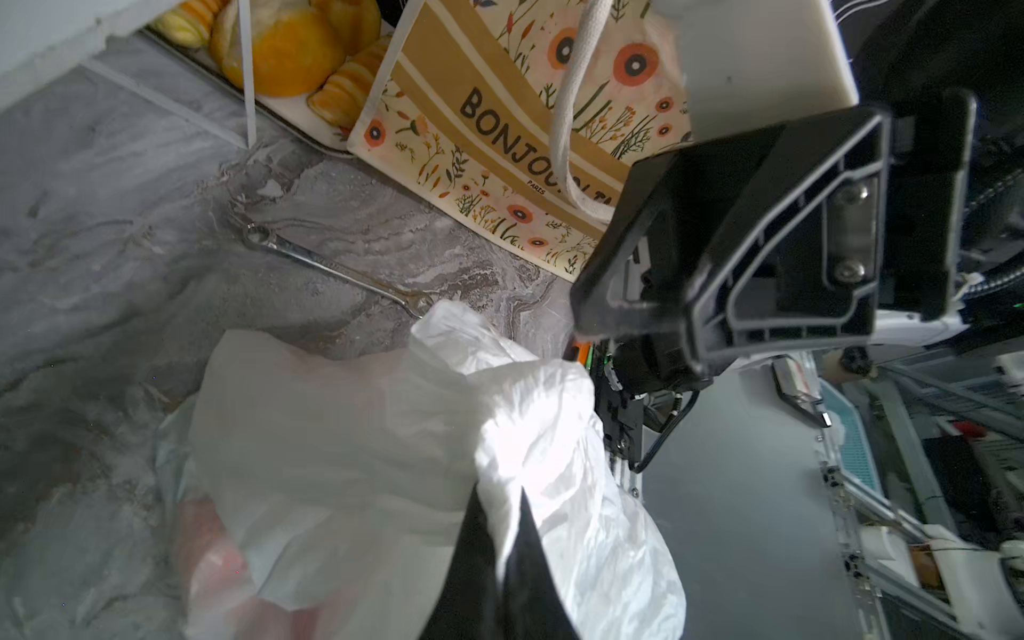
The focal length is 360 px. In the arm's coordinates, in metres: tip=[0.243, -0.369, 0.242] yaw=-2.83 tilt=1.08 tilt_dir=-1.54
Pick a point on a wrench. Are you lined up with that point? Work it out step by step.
Wrench: at (332, 265)
Going straight down, the gripper lands at: (356, 526)
Error right in the image ≈ -0.061 m
Error up in the image ≈ 0.201 m
Image right, in the arm's axes = (cos(yaw), sin(yaw)) = (cos(-2.83), sin(-2.83)) = (-0.952, -0.307)
Image up, in the arm's axes = (-sin(yaw), cos(yaw)) = (0.307, -0.952)
Move = error right × image right + error up × image up = -0.061 × (-0.952, -0.307) + 0.201 × (0.307, -0.952) = (0.120, -0.173) m
Target = tip + move = (0.243, -0.369) + (0.120, -0.173) = (0.363, -0.542) m
Length of the move = √(0.120² + (-0.173)²) = 0.211 m
Lined up (within 0.02 m)? 0.211 ≥ 0.02, so no
